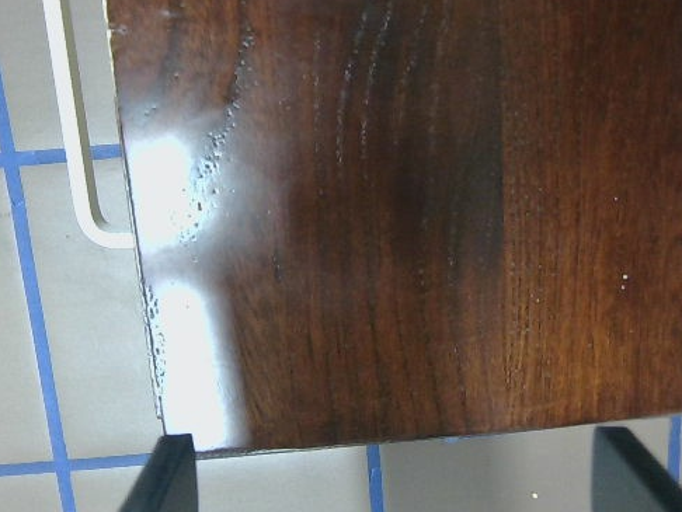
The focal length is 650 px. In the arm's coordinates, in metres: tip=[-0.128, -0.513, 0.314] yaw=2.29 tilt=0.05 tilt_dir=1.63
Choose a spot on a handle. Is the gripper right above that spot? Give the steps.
Handle: pixel (65, 55)
Going straight down, the gripper lands at: (361, 315)
Error right in the picture ≈ -0.126 m
Error up in the picture ≈ 0.111 m
Picture right, in the arm's axes = (cos(yaw), sin(yaw)) = (cos(2.29), sin(2.29)) = (-0.659, 0.752)
Picture up, in the arm's axes = (-sin(yaw), cos(yaw)) = (-0.752, -0.659)
Move = error right × picture right + error up × picture up = -0.126 × (-0.659, 0.752) + 0.111 × (-0.752, -0.659) = (0.000, -0.168) m
New position = tip + move = (-0.128, -0.513) + (0.000, -0.168) = (-0.128, -0.681) m
Length of the move = √(0.000² + (-0.168)²) = 0.168 m
Lined up (within 0.02 m)? 0.168 ≥ 0.02, so no
